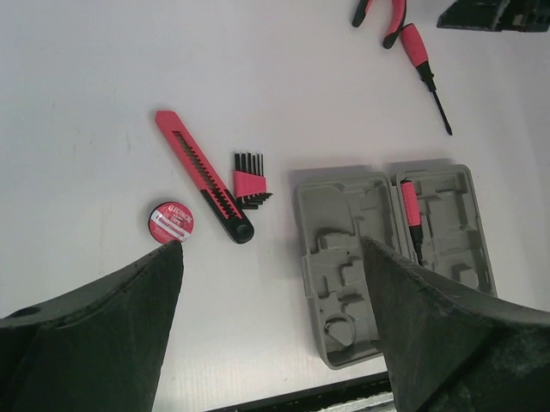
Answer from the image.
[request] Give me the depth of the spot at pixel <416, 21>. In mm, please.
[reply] about 481 mm
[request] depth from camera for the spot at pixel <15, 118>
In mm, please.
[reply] about 304 mm
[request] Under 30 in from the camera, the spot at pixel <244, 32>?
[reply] yes
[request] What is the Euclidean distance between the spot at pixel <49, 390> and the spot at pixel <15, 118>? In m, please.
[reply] about 0.331 m
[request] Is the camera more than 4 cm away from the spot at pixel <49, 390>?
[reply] yes
